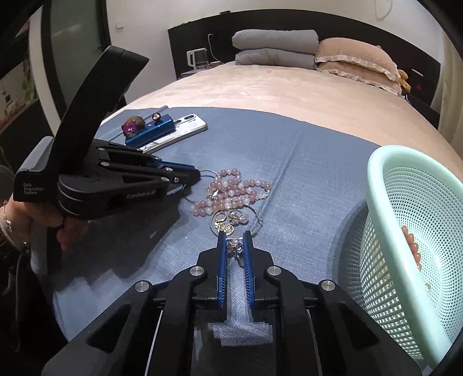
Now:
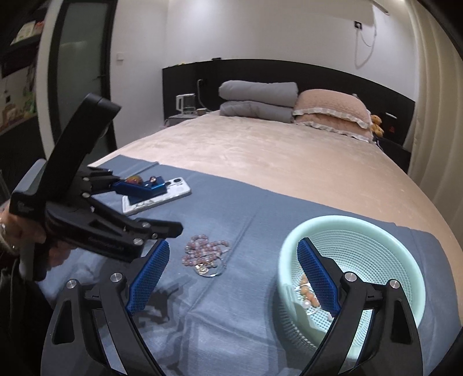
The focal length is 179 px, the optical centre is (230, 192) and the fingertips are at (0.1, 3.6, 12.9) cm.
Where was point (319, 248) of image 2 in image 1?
[393, 194]
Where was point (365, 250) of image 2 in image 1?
[440, 206]
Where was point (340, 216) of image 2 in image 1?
[413, 150]
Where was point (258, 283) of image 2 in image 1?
[314, 247]
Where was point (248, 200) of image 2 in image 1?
[283, 131]
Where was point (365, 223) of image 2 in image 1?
[438, 164]
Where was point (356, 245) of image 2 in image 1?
[431, 196]
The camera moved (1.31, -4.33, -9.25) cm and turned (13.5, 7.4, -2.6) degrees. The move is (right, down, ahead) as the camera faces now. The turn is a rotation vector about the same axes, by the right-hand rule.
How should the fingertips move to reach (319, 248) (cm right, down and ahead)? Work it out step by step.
Match in image 1: (393, 194)
Lens distortion: too large to triangulate
Estimated depth ≈ 22.7 cm
Right of the camera ≈ 12.9 cm
Down from the camera ≈ 8.1 cm
Offset = (right, down, depth) - fingertips = (12.9, 8.1, 22.7) - (0.1, 3.6, 12.9) = (12.8, 4.5, 9.8) cm
Between the fingers? no
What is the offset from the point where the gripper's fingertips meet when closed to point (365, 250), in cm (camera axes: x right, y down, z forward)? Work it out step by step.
Match in image 1: (440, 206)
Lens distortion: too large to triangulate
Estimated depth ≈ 20.4 cm
Right of the camera ≈ 20.6 cm
Down from the camera ≈ 8.9 cm
Offset = (right, down, depth) - fingertips = (20.6, 8.9, 20.4) - (0.1, 3.6, 12.9) = (20.5, 5.3, 7.5) cm
Between the fingers? no
